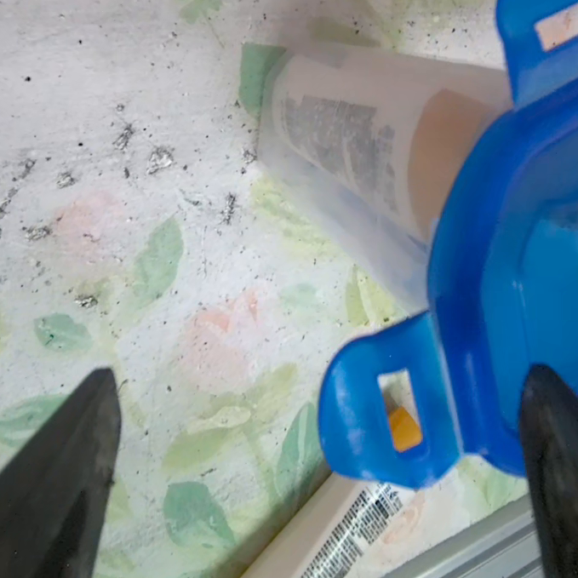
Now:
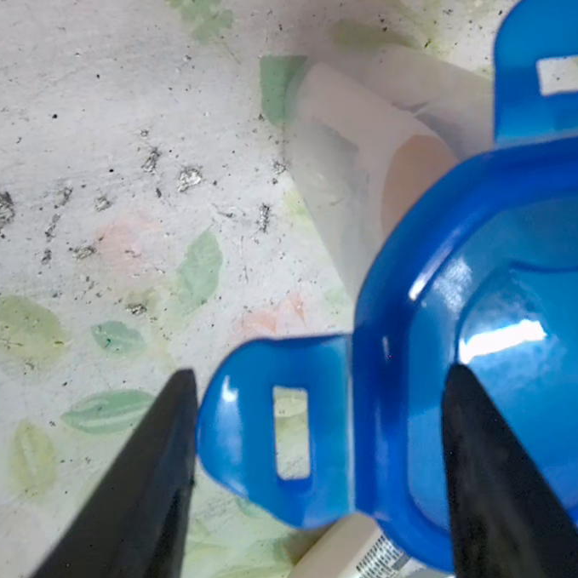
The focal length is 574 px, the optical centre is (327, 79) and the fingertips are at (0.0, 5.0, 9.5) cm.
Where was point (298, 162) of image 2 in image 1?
[268, 152]
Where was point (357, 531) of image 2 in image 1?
[310, 531]
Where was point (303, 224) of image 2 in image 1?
[265, 217]
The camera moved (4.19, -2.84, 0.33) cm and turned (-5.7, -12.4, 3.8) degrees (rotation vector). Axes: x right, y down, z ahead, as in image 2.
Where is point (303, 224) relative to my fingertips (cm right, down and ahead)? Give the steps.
In image 1: (265, 217)
Lens distortion: small
Without the rotation = (265, 217) rotated by (5.7, 12.4, -3.8) degrees = (397, 157)
Disparity in x = 397 − 303 = 94 px
Pixels from centre = 397 − 327 = 70 px
Depth = (focal length × move right − pixels from centre × move ahead) / disparity = (574 × 4.19 − 70 × 0.33) / 94 = (2405.06 − 23.1) / 94 = 2381.96 / 94 = 25.3 cm
Right of the camera ≈ -1.0 cm
Down from the camera ≈ 6.0 cm
Offset = (right, down, depth) − fingertips = (-1.0, 6.0, 25.3) − (0.0, 5.0, 9.5) = (-1.0, 1.0, 15.8) cm
Would closing now pinch that exact spot? no
